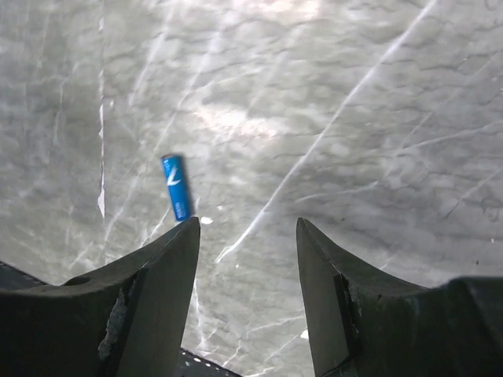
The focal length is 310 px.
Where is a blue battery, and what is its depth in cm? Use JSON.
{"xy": [171, 162], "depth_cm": 19.3}
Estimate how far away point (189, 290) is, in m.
0.129
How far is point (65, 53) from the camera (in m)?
0.195
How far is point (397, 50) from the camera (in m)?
0.139
